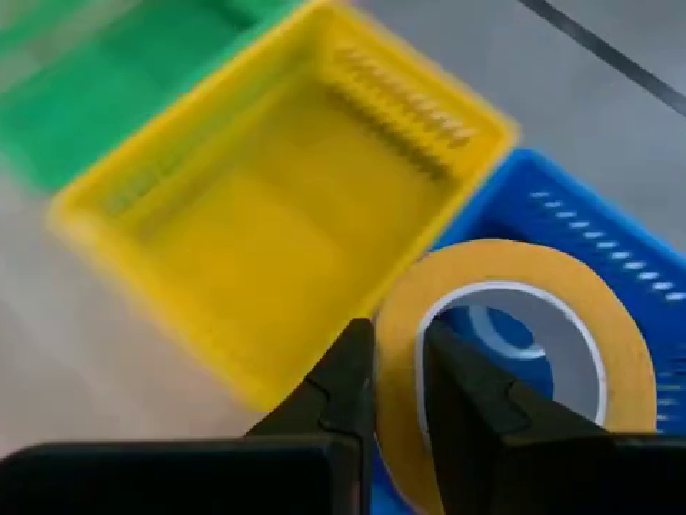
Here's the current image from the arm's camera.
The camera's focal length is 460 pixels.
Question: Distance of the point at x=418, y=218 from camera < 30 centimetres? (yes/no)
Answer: Yes.

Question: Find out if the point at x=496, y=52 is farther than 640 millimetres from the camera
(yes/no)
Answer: Yes.

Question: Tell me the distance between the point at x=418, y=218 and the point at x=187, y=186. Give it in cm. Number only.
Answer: 11.3

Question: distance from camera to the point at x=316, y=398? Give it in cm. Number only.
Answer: 6.8

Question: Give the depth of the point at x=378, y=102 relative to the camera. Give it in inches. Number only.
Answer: 9.0

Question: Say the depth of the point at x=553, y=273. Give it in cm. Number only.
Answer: 10.2

